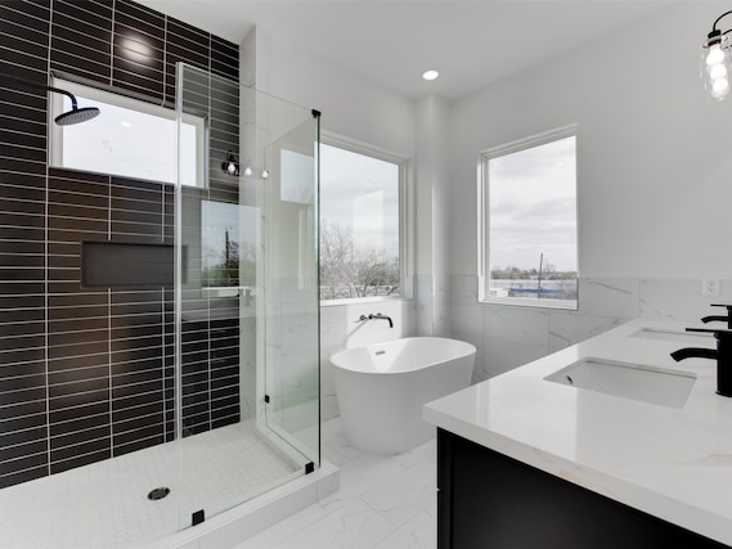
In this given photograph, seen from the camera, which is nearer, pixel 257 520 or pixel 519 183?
pixel 257 520

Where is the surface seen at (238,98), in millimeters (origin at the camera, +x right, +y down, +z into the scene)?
(-808, -1115, 2199)

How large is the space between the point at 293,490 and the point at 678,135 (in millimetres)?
3119

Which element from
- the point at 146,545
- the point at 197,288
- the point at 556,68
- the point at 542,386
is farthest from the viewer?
the point at 556,68

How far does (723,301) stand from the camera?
2106mm

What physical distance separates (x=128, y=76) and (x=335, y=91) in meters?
1.48

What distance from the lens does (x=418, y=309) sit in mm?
3444

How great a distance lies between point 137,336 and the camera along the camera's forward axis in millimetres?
2270

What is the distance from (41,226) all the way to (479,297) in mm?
3226

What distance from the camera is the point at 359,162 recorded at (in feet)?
10.6

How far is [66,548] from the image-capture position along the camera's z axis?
4.84 feet

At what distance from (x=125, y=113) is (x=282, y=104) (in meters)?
1.04

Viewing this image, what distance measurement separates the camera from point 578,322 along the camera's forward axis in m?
2.69

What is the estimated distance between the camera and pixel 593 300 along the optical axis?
8.59 feet

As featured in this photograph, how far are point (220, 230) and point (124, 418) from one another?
1.38 meters

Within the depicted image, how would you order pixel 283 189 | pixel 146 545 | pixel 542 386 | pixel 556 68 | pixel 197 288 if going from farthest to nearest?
pixel 556 68 → pixel 283 189 → pixel 197 288 → pixel 146 545 → pixel 542 386

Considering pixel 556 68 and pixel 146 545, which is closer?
pixel 146 545

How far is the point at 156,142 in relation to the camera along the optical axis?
7.78ft

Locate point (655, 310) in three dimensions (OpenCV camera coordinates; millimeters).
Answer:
(1892, 235, 2347)

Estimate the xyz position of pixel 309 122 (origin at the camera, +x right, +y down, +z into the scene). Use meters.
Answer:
(-0.36, -0.96, 2.21)

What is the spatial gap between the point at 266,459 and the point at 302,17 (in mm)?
2884

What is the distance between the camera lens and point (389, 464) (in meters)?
2.19

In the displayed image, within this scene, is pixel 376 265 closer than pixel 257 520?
No
